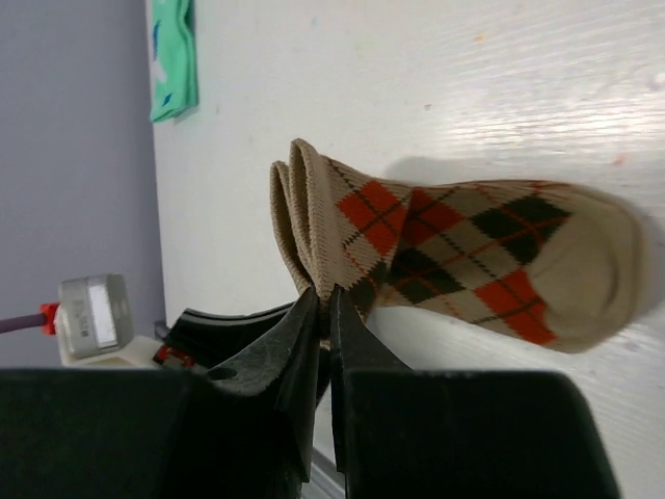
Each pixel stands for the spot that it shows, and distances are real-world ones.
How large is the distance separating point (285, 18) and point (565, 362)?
315mm

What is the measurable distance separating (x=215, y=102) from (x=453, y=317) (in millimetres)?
345

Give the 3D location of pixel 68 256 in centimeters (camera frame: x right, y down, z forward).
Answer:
(-39.7, 1.3, 58.8)

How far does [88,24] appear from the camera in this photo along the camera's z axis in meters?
0.57

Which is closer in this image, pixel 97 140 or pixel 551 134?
pixel 551 134

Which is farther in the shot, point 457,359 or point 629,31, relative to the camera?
point 457,359

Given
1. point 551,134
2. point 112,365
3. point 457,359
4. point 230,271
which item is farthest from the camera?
point 230,271

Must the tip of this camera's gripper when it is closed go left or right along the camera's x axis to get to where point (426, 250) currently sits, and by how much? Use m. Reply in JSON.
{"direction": "right", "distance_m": 0.054}

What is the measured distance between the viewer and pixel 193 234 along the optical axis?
0.52m

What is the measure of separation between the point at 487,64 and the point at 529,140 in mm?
46

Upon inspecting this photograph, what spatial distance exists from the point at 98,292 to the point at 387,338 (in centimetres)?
17.7

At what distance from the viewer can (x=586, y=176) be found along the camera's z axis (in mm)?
176

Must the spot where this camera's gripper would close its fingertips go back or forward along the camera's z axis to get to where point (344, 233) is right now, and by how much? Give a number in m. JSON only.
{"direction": "forward", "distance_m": 0.020}

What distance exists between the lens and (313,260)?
15.6cm

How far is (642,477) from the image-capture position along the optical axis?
0.17 m

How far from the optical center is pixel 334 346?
0.306 ft

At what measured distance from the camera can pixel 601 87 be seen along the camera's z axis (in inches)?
6.64

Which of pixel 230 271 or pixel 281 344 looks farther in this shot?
pixel 230 271

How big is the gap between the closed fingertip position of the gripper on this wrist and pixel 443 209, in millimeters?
101

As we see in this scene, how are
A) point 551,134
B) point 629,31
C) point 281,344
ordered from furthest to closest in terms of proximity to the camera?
point 551,134 → point 629,31 → point 281,344

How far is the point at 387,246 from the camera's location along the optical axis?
0.18 m

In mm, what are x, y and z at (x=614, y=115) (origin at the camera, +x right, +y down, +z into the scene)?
(113, -54, 166)

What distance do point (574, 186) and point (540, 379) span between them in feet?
0.57

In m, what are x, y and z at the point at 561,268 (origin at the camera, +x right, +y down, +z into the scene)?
(0.097, 0.009, 0.179)

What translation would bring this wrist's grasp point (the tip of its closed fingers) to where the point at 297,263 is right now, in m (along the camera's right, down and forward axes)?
(-0.013, -0.012, 0.021)

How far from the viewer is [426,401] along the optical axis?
0.106 ft

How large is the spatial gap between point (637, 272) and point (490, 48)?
0.410 feet
